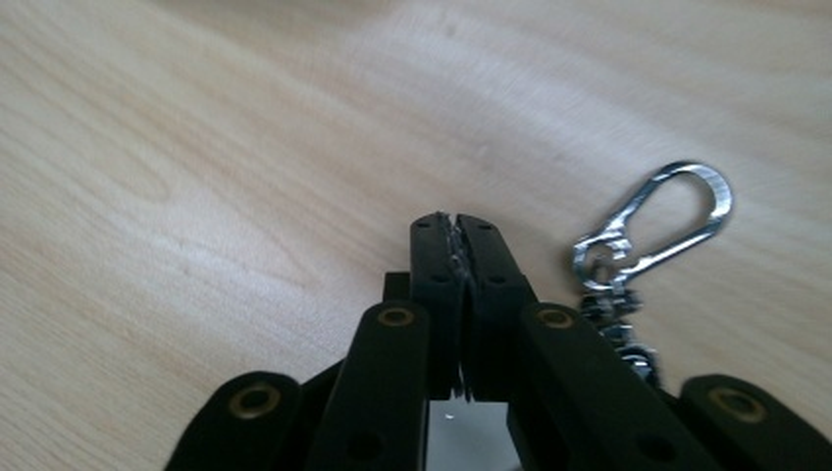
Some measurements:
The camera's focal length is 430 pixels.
Operator: For the keychain at x=611, y=301 to be kept by the crop, which half of the frame should be trimmed off, right or left?
Robot: left
Operator: Should the operator aim the camera further left or right to frame the silver carabiner at x=611, y=238 in the middle?
Robot: right
